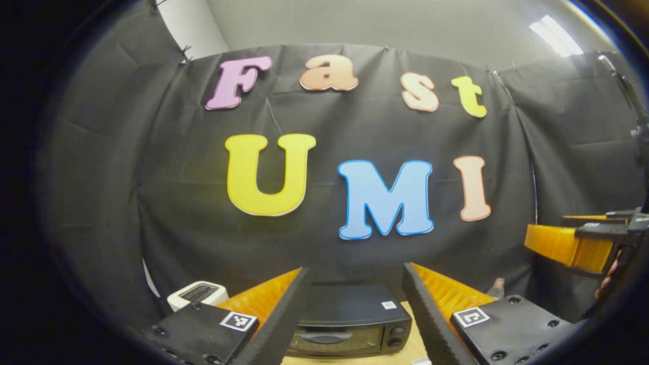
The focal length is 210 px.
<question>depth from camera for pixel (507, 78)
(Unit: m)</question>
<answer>about 0.667 metres</answer>
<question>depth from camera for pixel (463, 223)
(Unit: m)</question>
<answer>about 0.683 metres</answer>
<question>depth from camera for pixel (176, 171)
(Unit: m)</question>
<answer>about 0.716 metres</answer>
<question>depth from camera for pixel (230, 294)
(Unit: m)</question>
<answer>about 0.677 metres</answer>
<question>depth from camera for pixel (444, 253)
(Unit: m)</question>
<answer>about 0.676 metres</answer>
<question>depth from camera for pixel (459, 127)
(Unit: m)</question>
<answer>about 0.754 metres</answer>
